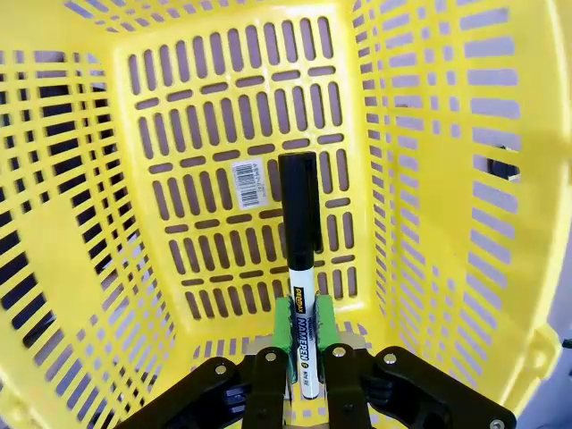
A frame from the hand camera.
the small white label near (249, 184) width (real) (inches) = 1
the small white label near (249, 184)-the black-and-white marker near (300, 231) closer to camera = black-and-white marker
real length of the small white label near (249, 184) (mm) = 38
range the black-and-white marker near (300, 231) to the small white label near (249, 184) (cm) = 13
